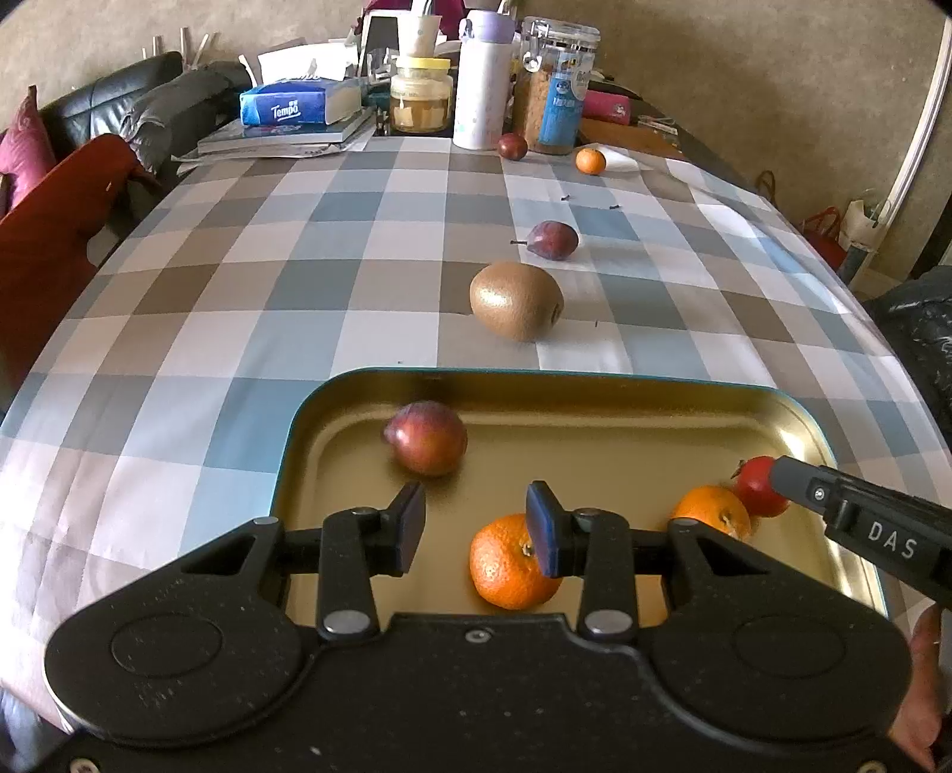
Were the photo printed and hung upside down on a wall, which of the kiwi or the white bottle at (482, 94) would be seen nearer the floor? the white bottle
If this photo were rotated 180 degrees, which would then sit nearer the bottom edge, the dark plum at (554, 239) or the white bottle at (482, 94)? the white bottle
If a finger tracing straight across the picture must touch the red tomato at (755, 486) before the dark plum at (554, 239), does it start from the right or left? right
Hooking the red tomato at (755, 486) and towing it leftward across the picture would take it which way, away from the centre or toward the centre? toward the centre
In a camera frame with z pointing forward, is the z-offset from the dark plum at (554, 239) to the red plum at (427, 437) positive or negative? negative
